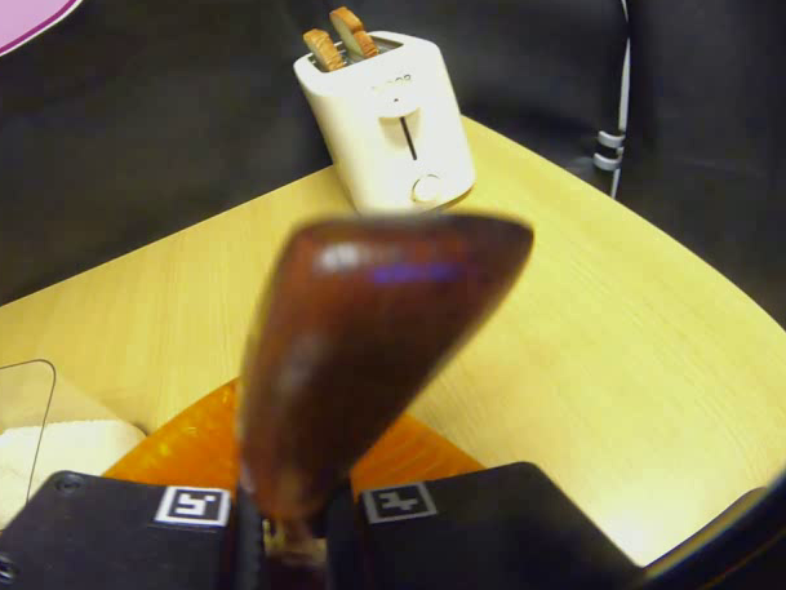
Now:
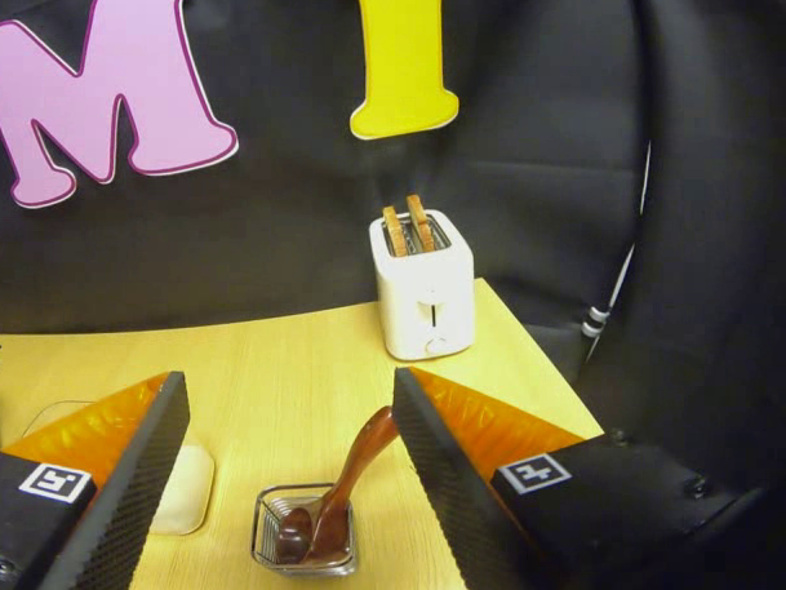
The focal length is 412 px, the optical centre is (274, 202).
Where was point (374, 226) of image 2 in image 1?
[300, 59]
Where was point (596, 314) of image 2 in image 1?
[608, 139]
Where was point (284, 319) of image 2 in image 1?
[223, 219]
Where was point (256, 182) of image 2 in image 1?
[129, 39]
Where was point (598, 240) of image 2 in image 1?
[585, 40]
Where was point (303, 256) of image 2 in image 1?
[219, 126]
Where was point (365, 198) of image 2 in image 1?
[279, 29]
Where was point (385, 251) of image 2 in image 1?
[318, 76]
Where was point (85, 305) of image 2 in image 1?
out of view
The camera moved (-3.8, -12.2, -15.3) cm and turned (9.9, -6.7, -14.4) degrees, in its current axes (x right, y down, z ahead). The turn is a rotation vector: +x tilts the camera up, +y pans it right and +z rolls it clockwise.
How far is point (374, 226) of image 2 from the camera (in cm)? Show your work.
In image 1: (300, 59)
Lens distortion: too large to triangulate
Depth ~ 62.3 cm
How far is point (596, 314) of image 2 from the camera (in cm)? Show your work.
In image 1: (608, 139)
Lens distortion: too large to triangulate
Depth ~ 53.4 cm
